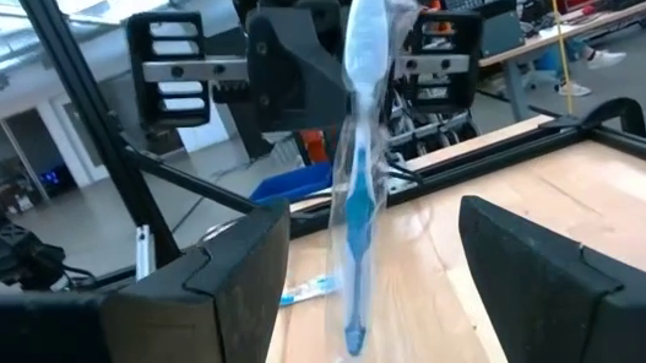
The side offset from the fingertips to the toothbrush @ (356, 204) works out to 0.3 cm to the left.
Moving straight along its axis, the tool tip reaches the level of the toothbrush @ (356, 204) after 3.0 cm.
